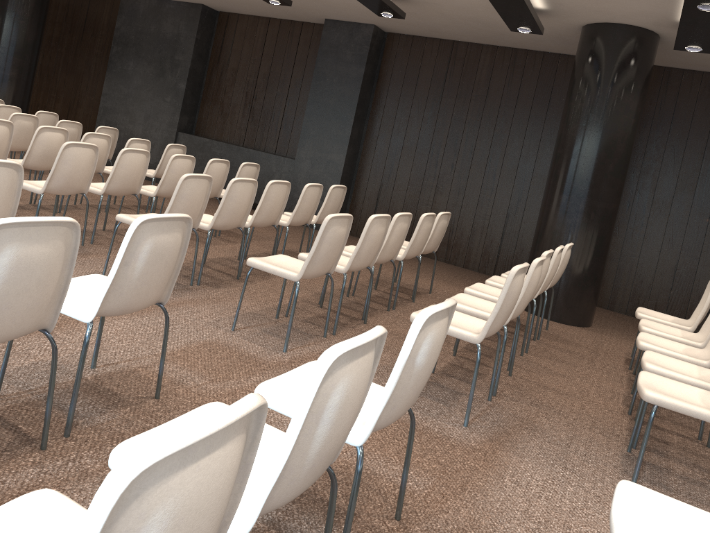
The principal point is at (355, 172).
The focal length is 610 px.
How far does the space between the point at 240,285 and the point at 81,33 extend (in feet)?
29.7

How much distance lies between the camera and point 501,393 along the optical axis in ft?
12.7

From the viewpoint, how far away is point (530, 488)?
274cm

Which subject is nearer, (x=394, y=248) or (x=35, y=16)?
(x=394, y=248)

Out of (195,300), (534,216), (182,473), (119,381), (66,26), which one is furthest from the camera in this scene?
(66,26)

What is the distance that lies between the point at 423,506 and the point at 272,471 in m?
1.36

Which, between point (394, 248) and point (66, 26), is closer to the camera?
point (394, 248)

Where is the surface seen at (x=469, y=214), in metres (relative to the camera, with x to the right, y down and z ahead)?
(1.62, 0.59, 8.56)

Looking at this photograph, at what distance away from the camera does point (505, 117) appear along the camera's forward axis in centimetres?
843

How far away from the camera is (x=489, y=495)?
8.53ft

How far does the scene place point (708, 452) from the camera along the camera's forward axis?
12.0 feet

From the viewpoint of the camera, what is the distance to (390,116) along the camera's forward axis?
9158 millimetres

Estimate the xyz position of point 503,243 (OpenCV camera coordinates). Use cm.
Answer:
(204, 97, 835)

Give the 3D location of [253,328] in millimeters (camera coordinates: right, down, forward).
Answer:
(-682, 1046, 4079)

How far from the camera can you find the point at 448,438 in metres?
3.07

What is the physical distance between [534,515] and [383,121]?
7039 mm

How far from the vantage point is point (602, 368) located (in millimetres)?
4979

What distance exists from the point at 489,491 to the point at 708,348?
2405 millimetres

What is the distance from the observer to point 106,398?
8.90ft

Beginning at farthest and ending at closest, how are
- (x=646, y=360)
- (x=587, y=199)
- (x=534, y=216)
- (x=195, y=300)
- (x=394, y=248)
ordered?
(x=534, y=216), (x=587, y=199), (x=394, y=248), (x=195, y=300), (x=646, y=360)

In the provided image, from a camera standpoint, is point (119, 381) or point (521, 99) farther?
point (521, 99)

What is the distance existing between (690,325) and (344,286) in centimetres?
307

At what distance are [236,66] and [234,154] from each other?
161 cm
